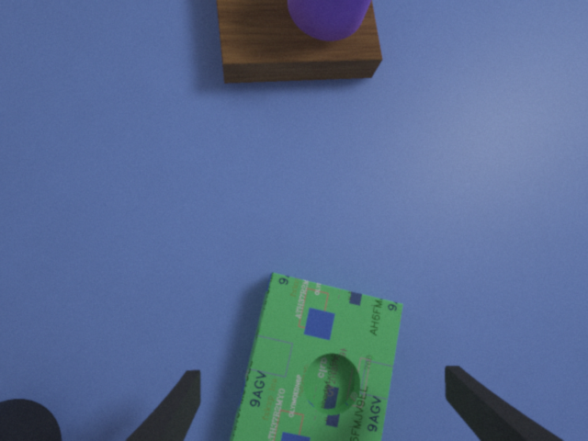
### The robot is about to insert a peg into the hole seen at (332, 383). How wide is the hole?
About 0.025 m.

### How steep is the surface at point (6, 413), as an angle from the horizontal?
About 90 deg.

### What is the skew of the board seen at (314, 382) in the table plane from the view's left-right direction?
About 77 deg.

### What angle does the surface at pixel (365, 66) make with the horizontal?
About 90 deg.

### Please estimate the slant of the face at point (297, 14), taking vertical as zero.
About 0 deg.

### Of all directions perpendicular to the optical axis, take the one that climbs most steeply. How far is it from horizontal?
About 13 deg.

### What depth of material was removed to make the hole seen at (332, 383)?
About 0.008 m.

